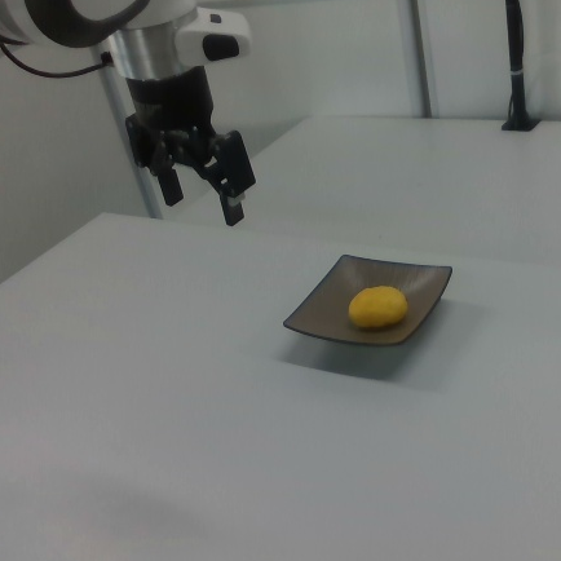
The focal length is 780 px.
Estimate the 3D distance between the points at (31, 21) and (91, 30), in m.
0.044
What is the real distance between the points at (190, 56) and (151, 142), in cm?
15.8
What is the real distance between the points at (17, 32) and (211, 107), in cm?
19.7
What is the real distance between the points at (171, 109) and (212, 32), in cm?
8.3
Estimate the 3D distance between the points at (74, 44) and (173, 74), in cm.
11.8
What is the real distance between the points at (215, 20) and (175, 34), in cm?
4.8
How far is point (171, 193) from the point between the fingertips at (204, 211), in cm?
4.6
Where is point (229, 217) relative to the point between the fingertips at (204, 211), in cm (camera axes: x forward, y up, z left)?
-3.8, -1.0, -3.3
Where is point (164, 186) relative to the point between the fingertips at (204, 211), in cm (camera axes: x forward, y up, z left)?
0.1, 2.7, 4.4
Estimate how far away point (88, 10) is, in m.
0.610
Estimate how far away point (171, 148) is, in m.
0.805
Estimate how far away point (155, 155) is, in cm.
81.9
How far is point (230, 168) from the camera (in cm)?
76.8
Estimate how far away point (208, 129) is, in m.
0.776
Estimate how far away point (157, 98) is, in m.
0.736
